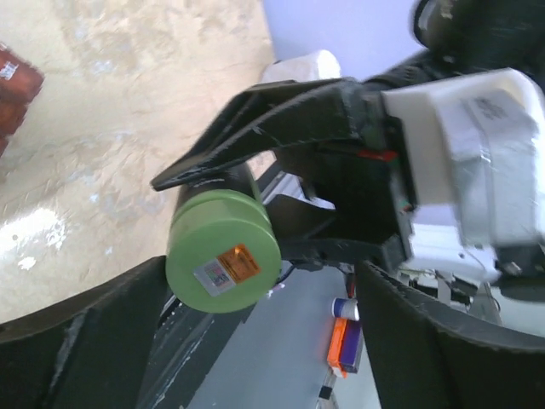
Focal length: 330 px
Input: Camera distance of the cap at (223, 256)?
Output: 14.0 centimetres
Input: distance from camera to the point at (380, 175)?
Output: 15.2 centimetres
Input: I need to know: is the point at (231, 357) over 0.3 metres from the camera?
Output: yep
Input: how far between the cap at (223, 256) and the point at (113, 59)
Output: 29.0 centimetres
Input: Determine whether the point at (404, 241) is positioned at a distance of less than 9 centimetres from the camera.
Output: nope
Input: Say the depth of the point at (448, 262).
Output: 40.3 centimetres
